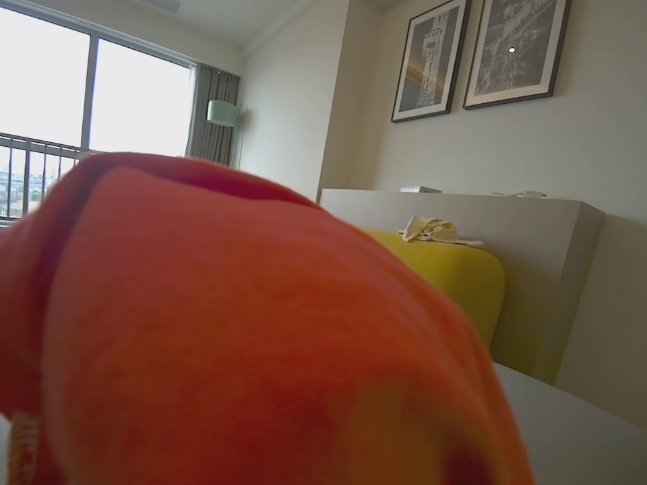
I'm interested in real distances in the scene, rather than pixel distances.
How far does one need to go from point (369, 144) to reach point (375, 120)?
0.493 ft

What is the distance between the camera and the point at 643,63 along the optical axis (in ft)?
3.63

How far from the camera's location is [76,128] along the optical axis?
9.493 feet

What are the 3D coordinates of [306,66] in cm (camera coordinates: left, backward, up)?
(12.3, -237.9, 126.2)

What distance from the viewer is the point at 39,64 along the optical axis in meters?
2.67

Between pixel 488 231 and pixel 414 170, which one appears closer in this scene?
pixel 488 231

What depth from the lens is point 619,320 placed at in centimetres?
109.9

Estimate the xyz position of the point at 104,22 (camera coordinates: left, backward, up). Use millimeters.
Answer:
(1843, -2653, 1856)

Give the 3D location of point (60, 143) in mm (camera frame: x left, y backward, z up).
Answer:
(2357, -2834, 893)

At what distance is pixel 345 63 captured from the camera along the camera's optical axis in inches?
82.96

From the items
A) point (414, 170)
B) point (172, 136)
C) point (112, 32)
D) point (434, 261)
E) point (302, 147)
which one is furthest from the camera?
point (172, 136)

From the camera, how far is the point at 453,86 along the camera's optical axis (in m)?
1.72

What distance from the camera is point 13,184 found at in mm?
2675

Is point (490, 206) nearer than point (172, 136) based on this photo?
Yes

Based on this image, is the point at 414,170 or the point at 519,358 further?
the point at 414,170

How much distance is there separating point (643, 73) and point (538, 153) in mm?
390

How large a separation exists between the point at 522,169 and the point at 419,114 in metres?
0.67

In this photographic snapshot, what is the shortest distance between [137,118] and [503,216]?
10.963 ft

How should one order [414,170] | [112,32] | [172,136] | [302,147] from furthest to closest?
[172,136], [112,32], [302,147], [414,170]

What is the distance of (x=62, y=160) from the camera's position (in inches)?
112.20

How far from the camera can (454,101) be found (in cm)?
170.0

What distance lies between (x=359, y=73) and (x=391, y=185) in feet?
2.65

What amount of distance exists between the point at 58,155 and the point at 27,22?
111.8cm
